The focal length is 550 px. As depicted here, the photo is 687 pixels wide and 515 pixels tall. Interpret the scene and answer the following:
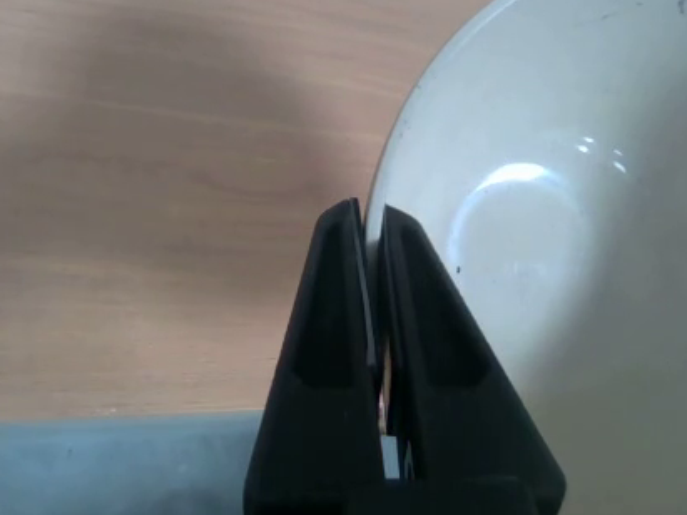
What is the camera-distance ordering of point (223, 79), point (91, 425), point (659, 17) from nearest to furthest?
point (659, 17), point (91, 425), point (223, 79)

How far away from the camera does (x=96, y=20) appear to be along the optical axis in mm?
264

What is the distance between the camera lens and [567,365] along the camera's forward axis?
178 mm

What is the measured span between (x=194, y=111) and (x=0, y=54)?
0.288 ft

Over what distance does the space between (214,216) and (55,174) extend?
2.69 inches

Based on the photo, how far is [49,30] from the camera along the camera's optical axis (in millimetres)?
252

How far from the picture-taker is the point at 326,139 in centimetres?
28.9

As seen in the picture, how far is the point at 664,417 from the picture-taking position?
6.51 inches

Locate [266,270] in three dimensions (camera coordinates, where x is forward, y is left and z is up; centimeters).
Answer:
(24.5, 3.5, -0.5)

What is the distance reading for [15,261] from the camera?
20.7cm

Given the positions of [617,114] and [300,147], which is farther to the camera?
[300,147]

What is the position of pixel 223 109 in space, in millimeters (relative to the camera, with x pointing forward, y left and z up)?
(272, 61, 75)

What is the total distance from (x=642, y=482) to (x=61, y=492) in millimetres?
189

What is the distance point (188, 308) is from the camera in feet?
0.74

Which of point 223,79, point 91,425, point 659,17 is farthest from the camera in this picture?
point 223,79

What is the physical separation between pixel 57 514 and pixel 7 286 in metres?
0.09

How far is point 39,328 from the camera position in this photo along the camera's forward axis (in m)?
0.20

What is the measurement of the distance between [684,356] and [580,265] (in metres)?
0.04

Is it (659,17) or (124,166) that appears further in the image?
(124,166)

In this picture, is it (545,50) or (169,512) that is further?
(169,512)

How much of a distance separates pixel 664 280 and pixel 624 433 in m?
0.05

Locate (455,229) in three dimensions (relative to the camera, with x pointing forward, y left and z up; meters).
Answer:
(0.172, -0.035, 0.009)

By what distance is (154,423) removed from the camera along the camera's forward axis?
8.05 inches
